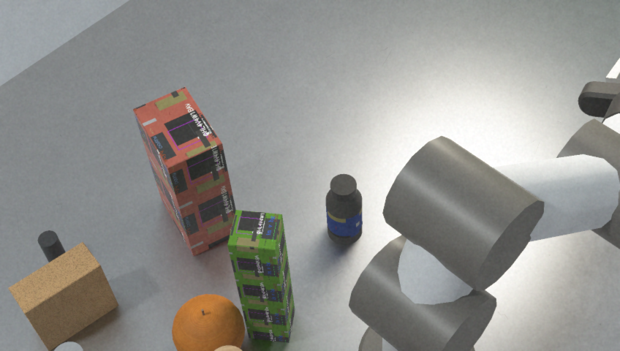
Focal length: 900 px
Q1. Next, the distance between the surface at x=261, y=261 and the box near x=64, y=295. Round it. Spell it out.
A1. Ten inches

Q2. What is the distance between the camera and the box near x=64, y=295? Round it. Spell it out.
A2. Thirty-eight inches

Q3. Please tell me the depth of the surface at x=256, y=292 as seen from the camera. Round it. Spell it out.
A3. Thirty-six inches

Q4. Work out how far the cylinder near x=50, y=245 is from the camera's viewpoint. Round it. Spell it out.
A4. Forty-one inches

